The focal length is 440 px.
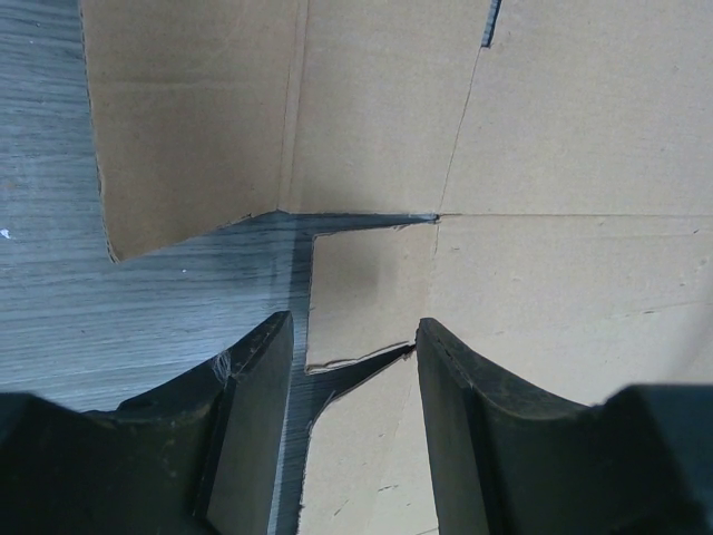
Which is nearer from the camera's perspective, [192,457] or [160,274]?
[192,457]

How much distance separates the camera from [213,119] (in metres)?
0.125

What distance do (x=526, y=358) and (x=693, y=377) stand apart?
20.7 centimetres

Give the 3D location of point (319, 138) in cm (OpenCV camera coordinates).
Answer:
(-1.2, -4.2, 14.2)

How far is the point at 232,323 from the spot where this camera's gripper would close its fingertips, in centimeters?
4.7

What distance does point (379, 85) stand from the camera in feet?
0.460

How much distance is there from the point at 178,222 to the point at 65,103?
4.2 cm

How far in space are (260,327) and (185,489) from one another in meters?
0.069

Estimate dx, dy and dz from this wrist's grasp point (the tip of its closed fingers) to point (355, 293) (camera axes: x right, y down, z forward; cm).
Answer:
(0.2, -0.7, 2.9)

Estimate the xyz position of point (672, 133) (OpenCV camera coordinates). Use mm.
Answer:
(146, -63, 200)

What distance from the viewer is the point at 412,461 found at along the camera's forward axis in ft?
0.849

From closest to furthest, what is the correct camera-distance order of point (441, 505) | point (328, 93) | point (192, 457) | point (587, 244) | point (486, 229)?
point (192, 457) < point (441, 505) < point (328, 93) < point (486, 229) < point (587, 244)

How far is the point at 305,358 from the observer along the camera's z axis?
0.186 m

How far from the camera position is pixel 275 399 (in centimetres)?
12.0

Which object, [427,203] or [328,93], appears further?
[427,203]

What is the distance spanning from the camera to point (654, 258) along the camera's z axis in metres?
0.245

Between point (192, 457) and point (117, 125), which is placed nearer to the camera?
point (192, 457)

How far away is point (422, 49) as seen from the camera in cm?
14.0

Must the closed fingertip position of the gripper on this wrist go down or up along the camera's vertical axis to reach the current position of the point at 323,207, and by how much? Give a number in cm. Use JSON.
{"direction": "up", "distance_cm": 3.9}

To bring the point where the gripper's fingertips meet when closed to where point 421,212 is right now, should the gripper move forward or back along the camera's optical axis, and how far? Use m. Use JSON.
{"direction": "forward", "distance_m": 0.021}

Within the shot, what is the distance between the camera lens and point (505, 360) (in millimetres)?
240

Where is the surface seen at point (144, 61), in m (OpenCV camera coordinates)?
(-0.055, -0.053, 0.111)

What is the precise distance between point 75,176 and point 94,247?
0.023 metres

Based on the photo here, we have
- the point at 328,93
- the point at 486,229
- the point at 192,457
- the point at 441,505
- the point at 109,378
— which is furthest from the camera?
the point at 486,229

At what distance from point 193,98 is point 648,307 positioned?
0.921 feet

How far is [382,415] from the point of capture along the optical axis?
225 millimetres
